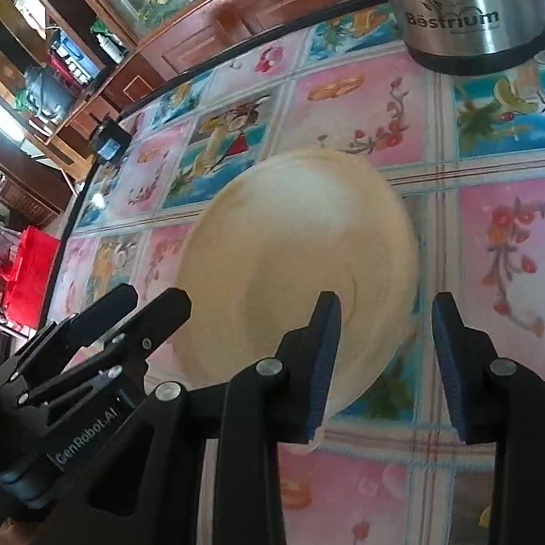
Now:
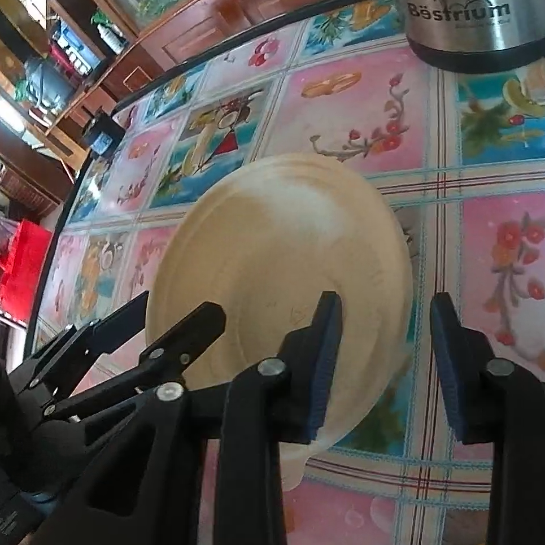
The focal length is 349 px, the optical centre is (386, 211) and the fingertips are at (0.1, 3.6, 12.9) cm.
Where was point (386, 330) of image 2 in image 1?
[392, 307]
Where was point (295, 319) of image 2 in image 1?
[307, 306]
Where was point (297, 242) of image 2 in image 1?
[310, 231]
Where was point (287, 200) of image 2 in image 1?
[301, 192]
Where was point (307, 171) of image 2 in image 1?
[320, 164]
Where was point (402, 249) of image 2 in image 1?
[407, 234]
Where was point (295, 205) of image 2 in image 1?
[308, 196]
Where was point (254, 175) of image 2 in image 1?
[271, 170]
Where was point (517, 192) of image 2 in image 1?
[509, 180]
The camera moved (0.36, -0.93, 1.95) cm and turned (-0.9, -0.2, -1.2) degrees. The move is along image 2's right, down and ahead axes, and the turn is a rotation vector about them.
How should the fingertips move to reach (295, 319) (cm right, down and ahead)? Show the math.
In image 1: (307, 306)
Lens distortion: too large to triangulate
Depth ≈ 17.2 cm
Right of the camera ≈ -4.7 cm
Down from the camera ≈ 5.6 cm
From the fingertips = (right, down, depth) − fingertips = (-4.7, 5.6, 17.2) − (0.1, 3.6, 12.9) = (-4.8, 2.0, 4.3) cm
Between the fingers? no
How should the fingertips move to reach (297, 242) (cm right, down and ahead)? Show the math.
In image 1: (310, 231)
Lens distortion: small
Corrected for the turn = (310, 231) rotated by (0.9, 0.2, 1.2) degrees = (311, 224)
Parallax in y = 224 − 242 = -18 px
Pixels from centre = 224 − 211 = 13 px
Depth = (focal length × move down − pixels from centre × move ahead) ÷ parallax = (349 × (-0.93) − 13 × 1.95) ÷ (-18) = (-324.57 − 25.35) ÷ (-18) = -349.92 ÷ (-18) = 19.4 cm
Right of the camera = (x − centre x) × depth ÷ focal length = (297 − 386) × 19.4 ÷ 349 = -4.9 cm
Down from the camera = (y − centre y) × depth ÷ focal length = (242 − 211) × 19.4 ÷ 349 = 1.7 cm
From the fingertips = (right, down, depth) − fingertips = (-4.9, 1.7, 19.4) − (0.1, 3.6, 12.9) = (-5.0, -1.9, 6.5) cm
Between the fingers? no
